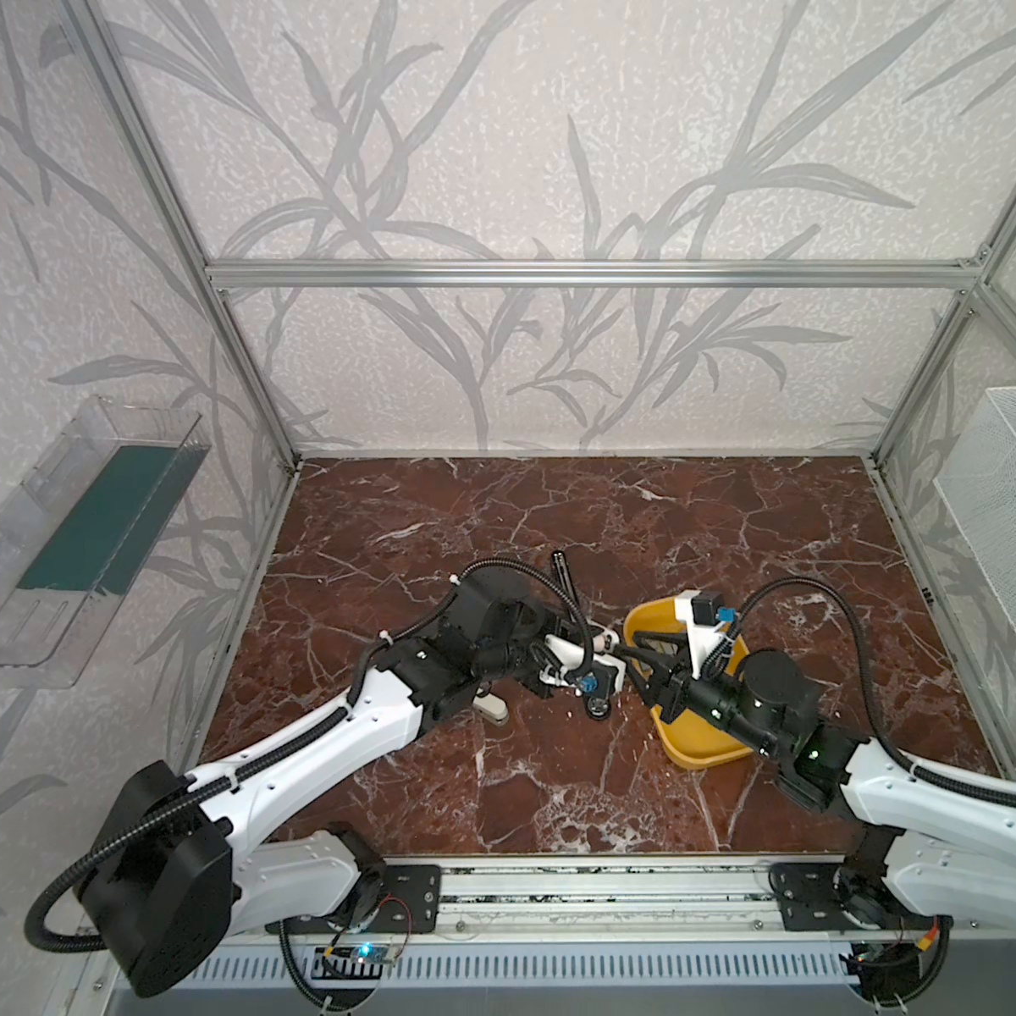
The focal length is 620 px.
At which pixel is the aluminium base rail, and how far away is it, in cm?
(389, 897), 74.8 cm
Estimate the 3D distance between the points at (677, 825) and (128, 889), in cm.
61.4
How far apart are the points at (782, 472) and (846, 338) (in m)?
0.269
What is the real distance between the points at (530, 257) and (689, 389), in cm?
39.2
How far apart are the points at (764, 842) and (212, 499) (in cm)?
97.1
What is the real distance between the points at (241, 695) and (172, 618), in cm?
15.2
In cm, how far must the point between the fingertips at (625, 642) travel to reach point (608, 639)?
2.1
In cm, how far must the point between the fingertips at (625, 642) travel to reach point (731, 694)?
14.6
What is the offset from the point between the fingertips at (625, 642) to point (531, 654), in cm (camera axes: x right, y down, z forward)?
-11.2, -0.6, -9.5
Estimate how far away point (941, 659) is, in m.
0.970
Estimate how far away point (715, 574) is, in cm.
106.8
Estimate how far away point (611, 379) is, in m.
1.152
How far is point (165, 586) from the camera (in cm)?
90.7
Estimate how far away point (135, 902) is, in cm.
42.0
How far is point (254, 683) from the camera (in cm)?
93.7
